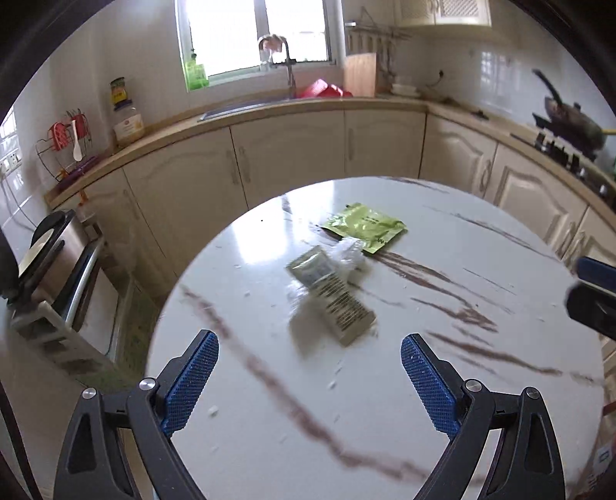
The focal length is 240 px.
How far does the point at (x=139, y=100) lie from the point of view of this shot?
1. 49cm
2. 84cm
Answer:
2.
What distance is the point at (x=445, y=336) from the camera at?
1. 12cm
2. 17cm
Answer:
2.
The point at (x=406, y=392) is how far from the camera?
1. 52cm
2. 98cm
3. 27cm
4. 14cm
Answer:
4.
